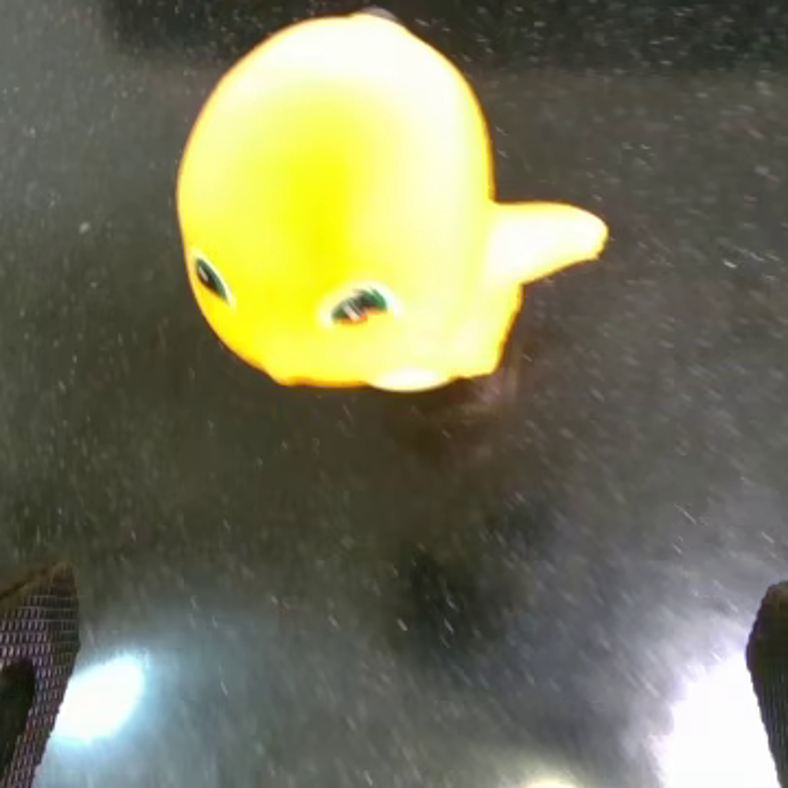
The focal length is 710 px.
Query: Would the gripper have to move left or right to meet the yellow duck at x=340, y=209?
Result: Pretty sure it's left.
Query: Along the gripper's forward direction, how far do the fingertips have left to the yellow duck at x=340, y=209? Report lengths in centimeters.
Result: Roughly 5.3 centimeters.
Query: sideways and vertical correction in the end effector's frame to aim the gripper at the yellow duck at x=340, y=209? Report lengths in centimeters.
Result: It's 1.0 centimeters to the left and 4.9 centimeters up in the gripper's frame.
